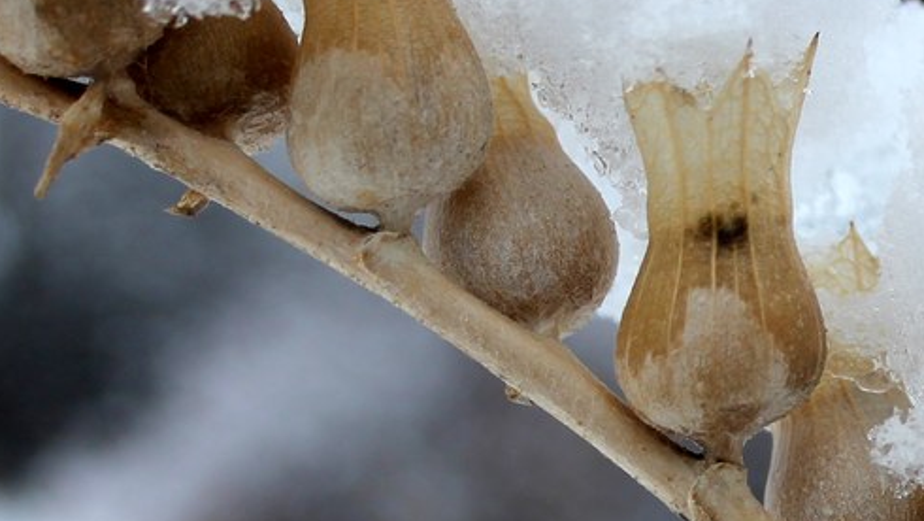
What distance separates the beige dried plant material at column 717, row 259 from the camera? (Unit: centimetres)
Approx. 19.3 centimetres
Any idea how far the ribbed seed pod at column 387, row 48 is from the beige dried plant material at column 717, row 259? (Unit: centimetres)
Approx. 2.2 centimetres
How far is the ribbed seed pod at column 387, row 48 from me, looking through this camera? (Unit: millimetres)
Approx. 190 millimetres
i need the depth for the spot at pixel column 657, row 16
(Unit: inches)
Approx. 7.8 inches
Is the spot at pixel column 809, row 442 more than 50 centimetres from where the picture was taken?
No
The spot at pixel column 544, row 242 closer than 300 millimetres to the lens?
Yes
